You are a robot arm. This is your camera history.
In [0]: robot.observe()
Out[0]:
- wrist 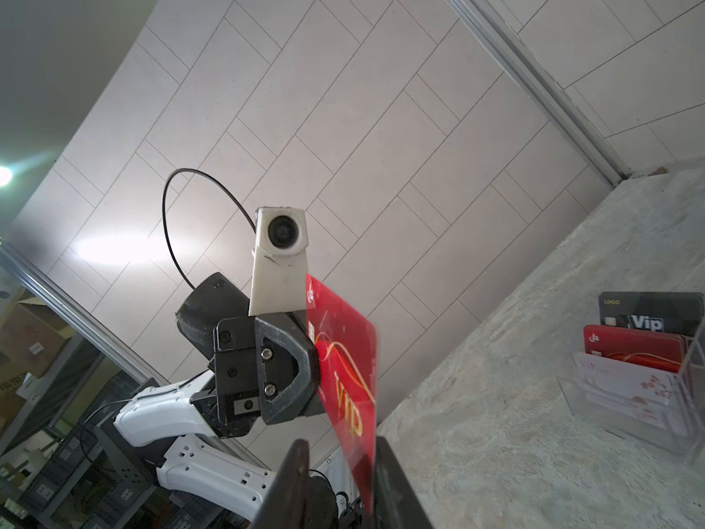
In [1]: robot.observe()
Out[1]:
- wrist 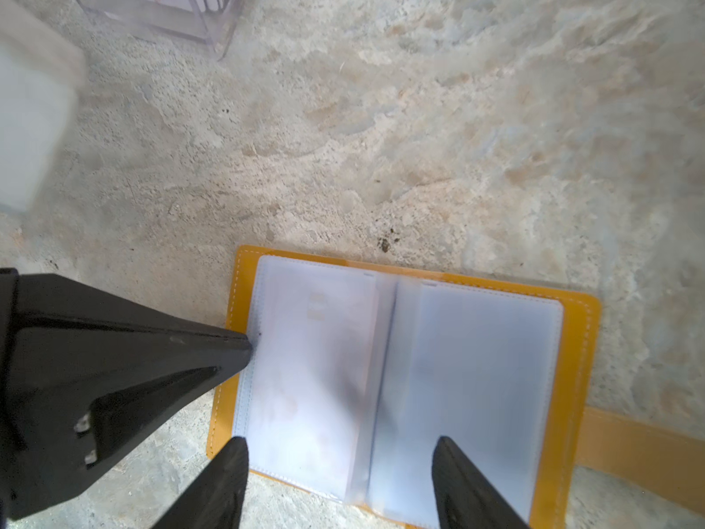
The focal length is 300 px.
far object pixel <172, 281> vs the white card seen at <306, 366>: pixel <172, 281>
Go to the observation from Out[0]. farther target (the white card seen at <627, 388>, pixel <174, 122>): pixel <174, 122>
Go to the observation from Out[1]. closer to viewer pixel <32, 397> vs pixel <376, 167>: pixel <32, 397>
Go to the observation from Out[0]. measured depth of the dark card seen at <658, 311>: 30.1 cm
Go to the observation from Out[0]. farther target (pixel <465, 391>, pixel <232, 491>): pixel <465, 391>
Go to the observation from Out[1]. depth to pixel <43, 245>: 18.4 cm
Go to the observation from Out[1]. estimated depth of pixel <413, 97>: 15.0 cm
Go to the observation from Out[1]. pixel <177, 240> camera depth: 16.6 cm
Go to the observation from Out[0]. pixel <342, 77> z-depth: 65.1 cm
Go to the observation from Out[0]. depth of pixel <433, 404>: 56.2 cm
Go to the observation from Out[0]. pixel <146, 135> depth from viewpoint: 66.1 cm
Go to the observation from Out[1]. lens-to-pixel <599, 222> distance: 13.0 cm
